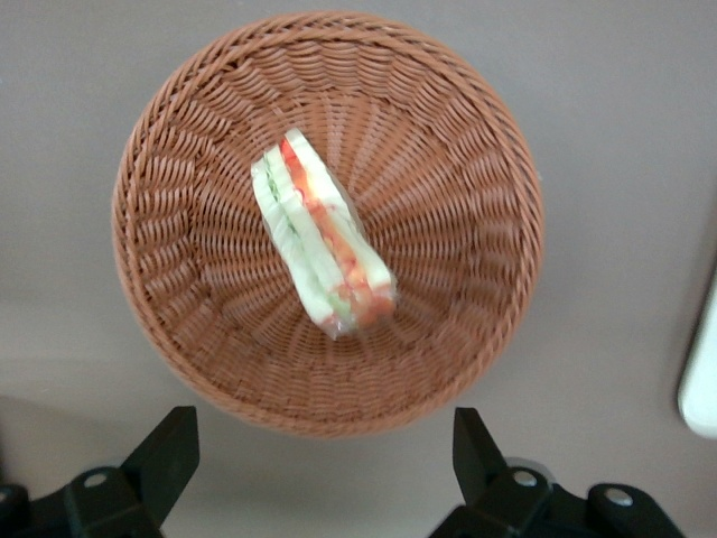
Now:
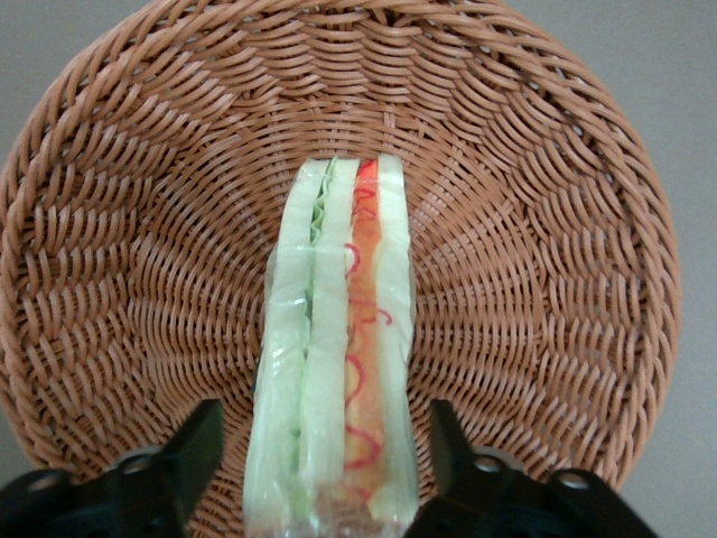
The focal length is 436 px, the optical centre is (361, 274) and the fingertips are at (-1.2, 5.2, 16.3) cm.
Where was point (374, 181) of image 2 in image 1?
[290, 148]
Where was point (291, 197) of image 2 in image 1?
[255, 188]
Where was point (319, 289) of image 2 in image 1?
[293, 217]
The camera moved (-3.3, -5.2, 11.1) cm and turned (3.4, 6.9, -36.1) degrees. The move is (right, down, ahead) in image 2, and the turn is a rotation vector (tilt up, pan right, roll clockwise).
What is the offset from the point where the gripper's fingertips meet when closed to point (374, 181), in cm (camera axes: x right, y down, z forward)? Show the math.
Same point in image 1: (290, 148)
Lens distortion: small
Corrected for the turn = (290, 148) rotated by (-3.4, -6.9, 36.1) degrees = (321, 139)
Parallax in x = 321 − 374 = -53 px
Pixels from centre = 321 − 361 = -40 px
Depth = (focal length × move right − pixels from centre × move ahead) ÷ parallax = (436 × (-3.3) − (-40) × 11.1) ÷ (-53) = (-1438.8 − (-444)) ÷ (-53) = -994.8 ÷ (-53) = 18.8 cm
Right of the camera = (x − centre x) × depth ÷ focal length = (374 − 361) × 18.8 ÷ 436 = 0.6 cm
Down from the camera = (y − centre y) × depth ÷ focal length = (181 − 274) × 18.8 ÷ 436 = -4.0 cm
From the fingertips = (right, down, depth) − fingertips = (0.6, -4.0, 18.8) − (-1.2, 5.2, 16.3) = (1.8, -9.2, 2.5) cm
Between the fingers? no
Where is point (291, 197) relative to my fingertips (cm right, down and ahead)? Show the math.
Same point in image 1: (255, 188)
Lens distortion: small
Corrected for the turn = (255, 188) rotated by (-3.4, -6.9, 36.1) degrees = (268, 148)
Parallax in y = 148 − 197 = -49 px
Pixels from centre = 148 − 274 = -126 px
Depth = (focal length × move down − pixels from centre × move ahead) ÷ parallax = (436 × (-5.2) − (-126) × 11.1) ÷ (-49) = (-2267.2 − (-1398.6)) ÷ (-49) = -868.6 ÷ (-49) = 17.7 cm
Right of the camera = (x − centre x) × depth ÷ focal length = (291 − 361) × 17.7 ÷ 436 = -2.8 cm
Down from the camera = (y − centre y) × depth ÷ focal length = (197 − 274) × 17.7 ÷ 436 = -3.1 cm
From the fingertips = (right, down, depth) − fingertips = (-2.8, -3.1, 17.7) − (-1.2, 5.2, 16.3) = (-1.6, -8.3, 1.4) cm
Between the fingers? no
